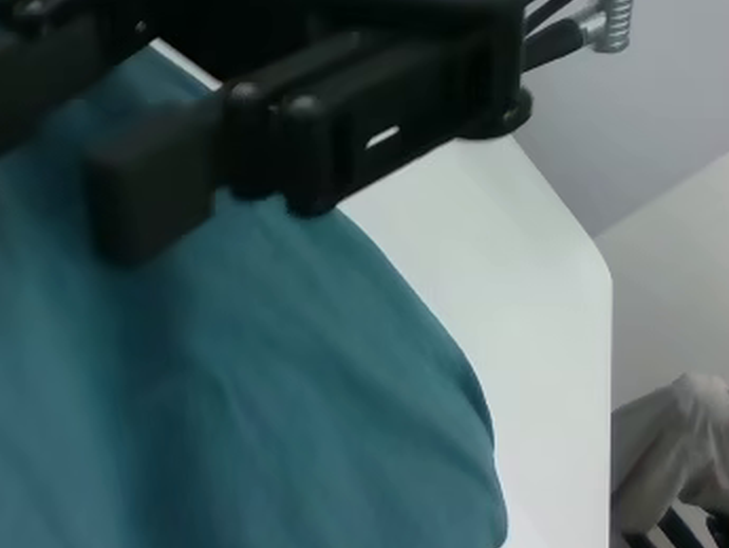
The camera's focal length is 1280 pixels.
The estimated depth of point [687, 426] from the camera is 81.6 inches.
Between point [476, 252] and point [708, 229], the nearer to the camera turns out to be point [476, 252].
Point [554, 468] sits 19.4 inches from the camera.
